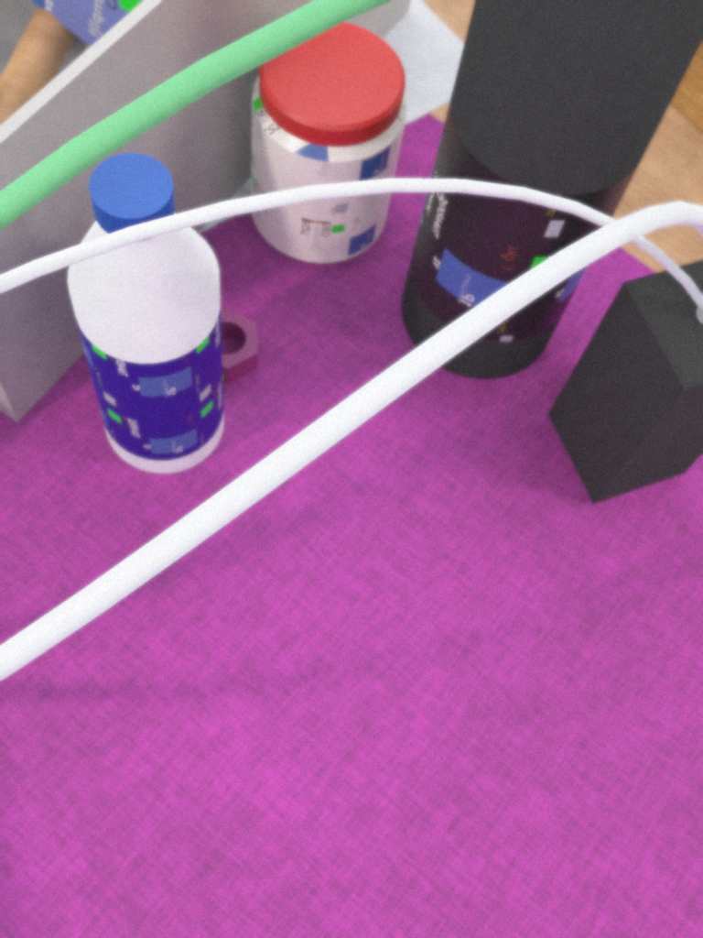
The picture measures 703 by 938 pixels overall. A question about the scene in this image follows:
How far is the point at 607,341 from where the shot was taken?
0.48m

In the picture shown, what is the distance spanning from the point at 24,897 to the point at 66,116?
327mm

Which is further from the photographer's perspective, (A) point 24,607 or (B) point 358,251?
(B) point 358,251

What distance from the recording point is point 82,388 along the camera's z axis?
544mm

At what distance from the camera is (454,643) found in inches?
19.90

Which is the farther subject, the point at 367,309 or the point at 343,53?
the point at 367,309

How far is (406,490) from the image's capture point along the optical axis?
538 mm

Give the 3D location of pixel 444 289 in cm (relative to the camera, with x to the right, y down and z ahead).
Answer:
(4.6, -9.0, 51.5)

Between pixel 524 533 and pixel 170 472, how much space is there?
185mm

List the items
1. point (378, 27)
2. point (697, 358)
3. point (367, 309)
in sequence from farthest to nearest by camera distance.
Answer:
point (378, 27)
point (367, 309)
point (697, 358)

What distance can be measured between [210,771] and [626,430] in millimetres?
249

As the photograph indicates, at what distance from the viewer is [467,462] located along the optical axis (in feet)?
1.80

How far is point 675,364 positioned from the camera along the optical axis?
434 millimetres

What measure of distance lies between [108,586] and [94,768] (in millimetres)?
263

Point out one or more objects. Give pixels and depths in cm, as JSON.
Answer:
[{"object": "bottle", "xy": [150, 322], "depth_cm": 40.8}]

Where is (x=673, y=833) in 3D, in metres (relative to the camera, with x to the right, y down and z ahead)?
(0.149, 0.168, 0.477)

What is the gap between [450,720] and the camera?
48.9 centimetres

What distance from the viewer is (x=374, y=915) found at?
45.0 centimetres
